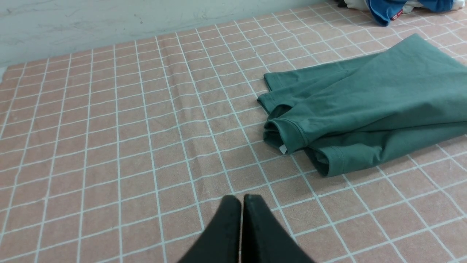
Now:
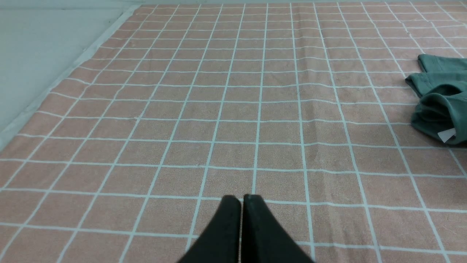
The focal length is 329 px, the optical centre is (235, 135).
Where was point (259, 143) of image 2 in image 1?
[158, 190]
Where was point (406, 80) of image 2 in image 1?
[257, 101]
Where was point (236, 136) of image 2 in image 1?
[138, 190]
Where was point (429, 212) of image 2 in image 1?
[282, 209]
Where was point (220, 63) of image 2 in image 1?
[106, 118]
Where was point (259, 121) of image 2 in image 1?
[154, 169]
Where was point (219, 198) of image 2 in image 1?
[136, 250]
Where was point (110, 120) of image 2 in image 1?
[19, 208]
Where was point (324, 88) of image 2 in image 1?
[199, 123]
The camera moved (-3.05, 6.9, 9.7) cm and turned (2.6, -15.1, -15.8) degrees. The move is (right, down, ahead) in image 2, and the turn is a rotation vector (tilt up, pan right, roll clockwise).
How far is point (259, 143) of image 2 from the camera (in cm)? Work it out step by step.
In image 1: (158, 190)
Lens distortion: small
With the camera's turn undone = (158, 190) rotated by (-2.6, 15.1, 15.8) degrees = (231, 193)
Shift in y = 193 − 143 = 50 px
Pixels from centre = 193 − 135 = 58 px
Depth = (focal length × move down − pixels from centre × move ahead) ÷ shift = (329 × 6.9 − 58 × 9.7) ÷ 50 = (2270.1 − 562.6) ÷ 50 = 1707.5 ÷ 50 = 34.1 cm
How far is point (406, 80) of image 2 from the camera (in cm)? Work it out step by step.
In image 1: (257, 101)
Lens distortion: small
With the camera's turn undone = (257, 101) rotated by (-2.6, 15.1, 15.8) degrees = (353, 134)
Shift in y = 134 − 80 = 54 px
Pixels from centre = 134 − 135 = -1 px
Depth = (focal length × move down − pixels from centre × move ahead) ÷ shift = (329 × 6.9 − (-1) × 9.7) ÷ 54 = (2270.1 − (-9.7)) ÷ 54 = 2279.8 ÷ 54 = 42.2 cm
